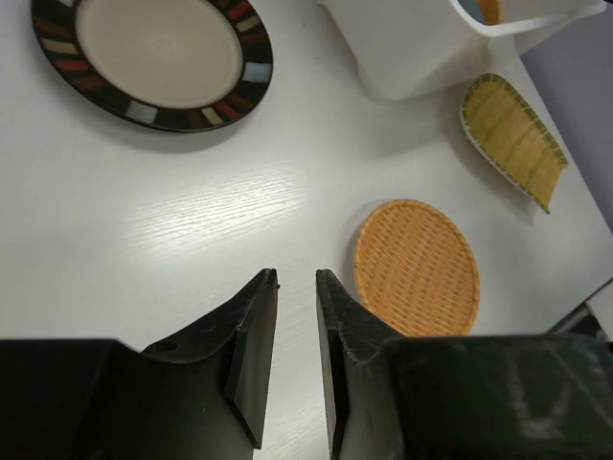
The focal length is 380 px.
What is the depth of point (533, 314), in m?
0.514
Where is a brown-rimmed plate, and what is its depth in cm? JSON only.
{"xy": [184, 66], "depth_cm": 38.1}
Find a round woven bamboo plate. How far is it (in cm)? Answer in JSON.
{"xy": [416, 273], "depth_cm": 43.5}
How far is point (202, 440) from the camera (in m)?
0.064
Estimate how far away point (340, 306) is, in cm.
10.1
